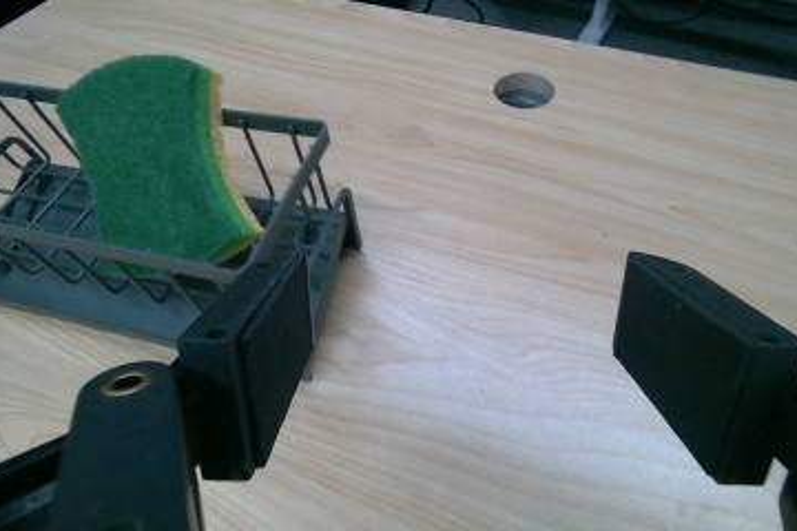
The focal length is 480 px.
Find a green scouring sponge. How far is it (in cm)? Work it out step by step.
Location: (140, 109)
Edge pixels: (91, 182), (221, 147)
Apparent span = sqrt((221 - 91)**2 + (182 - 147)**2) = 135 px
True span ~ 6.5 cm
Depth = focal length * true span / apparent span = 480 * 6.5 / 135 = 23.1 cm
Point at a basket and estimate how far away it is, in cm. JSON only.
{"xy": [38, 266], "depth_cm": 29.1}
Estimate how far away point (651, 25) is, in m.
1.532
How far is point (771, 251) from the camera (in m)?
0.293
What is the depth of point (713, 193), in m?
0.322
